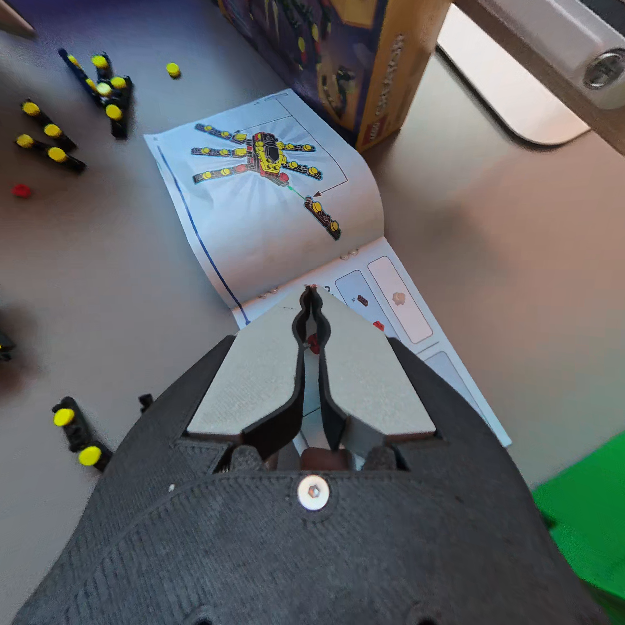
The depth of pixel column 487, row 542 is 0.044 m.
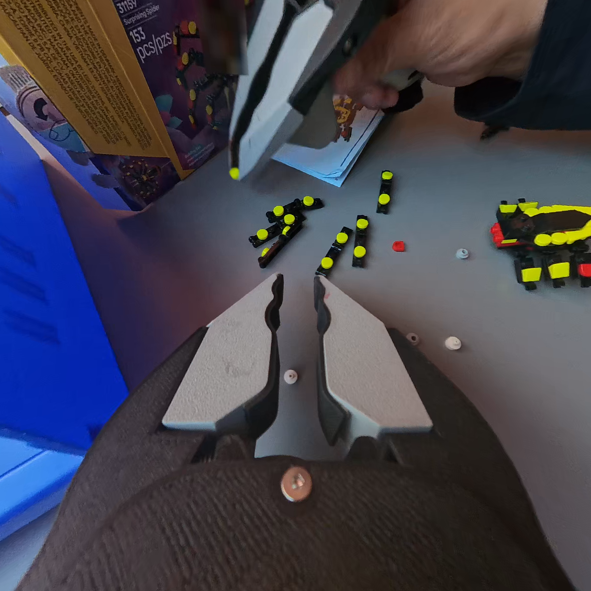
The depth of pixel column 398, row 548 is 0.041 m.
